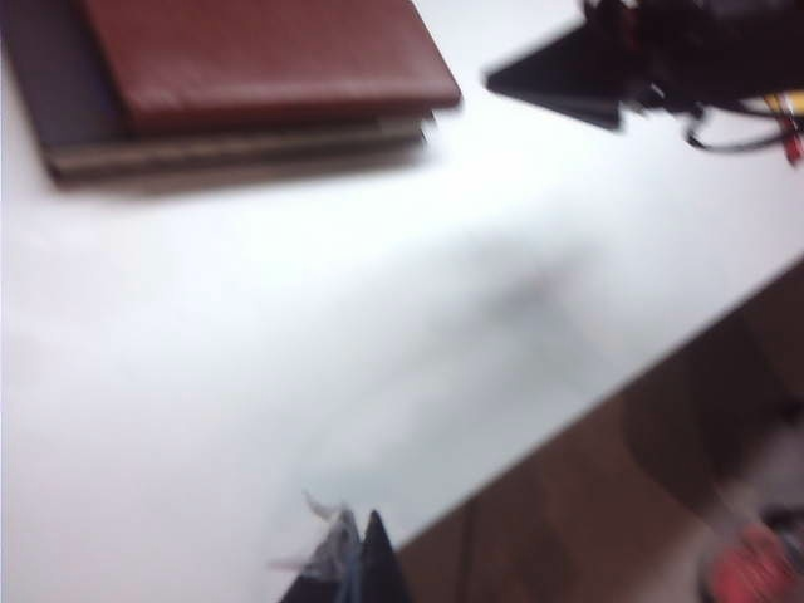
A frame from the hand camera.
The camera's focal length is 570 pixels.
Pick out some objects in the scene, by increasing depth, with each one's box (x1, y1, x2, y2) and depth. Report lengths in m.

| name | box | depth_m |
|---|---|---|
| dark book | [0, 0, 430, 176] | 0.289 |
| brown leather notebook | [78, 0, 460, 134] | 0.301 |
| red round object | [710, 525, 796, 603] | 1.219 |

